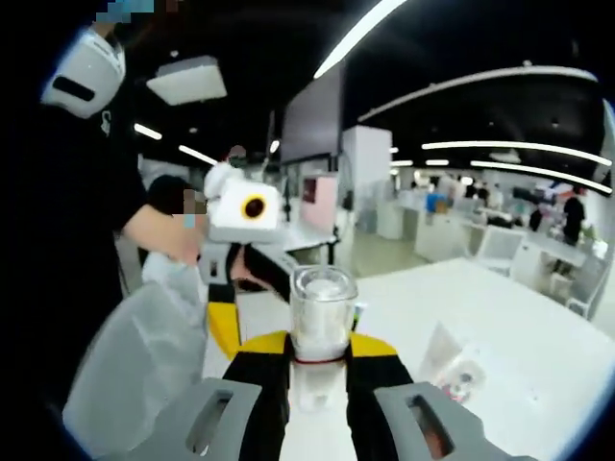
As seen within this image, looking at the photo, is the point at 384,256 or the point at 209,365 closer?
the point at 209,365

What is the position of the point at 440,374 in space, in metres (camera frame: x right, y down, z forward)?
(0.149, 0.165, 0.179)

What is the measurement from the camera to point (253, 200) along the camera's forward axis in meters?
0.189

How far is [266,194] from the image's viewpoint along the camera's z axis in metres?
0.194

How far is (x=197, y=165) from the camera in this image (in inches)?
166.00

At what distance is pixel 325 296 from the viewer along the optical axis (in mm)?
83

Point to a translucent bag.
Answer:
(144,355)

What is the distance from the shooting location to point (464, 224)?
2074mm

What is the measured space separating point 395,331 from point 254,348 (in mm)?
469

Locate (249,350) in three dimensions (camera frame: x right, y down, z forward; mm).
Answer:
(-31, 48, 77)

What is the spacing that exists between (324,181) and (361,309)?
1.709ft

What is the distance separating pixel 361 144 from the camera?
4.330m

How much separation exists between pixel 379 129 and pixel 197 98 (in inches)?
164.13

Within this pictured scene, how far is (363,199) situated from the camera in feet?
14.872

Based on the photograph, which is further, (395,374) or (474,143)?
(474,143)

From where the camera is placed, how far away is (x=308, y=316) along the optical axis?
8.5 cm

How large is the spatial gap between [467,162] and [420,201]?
2.611 metres

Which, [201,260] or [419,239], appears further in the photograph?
[419,239]
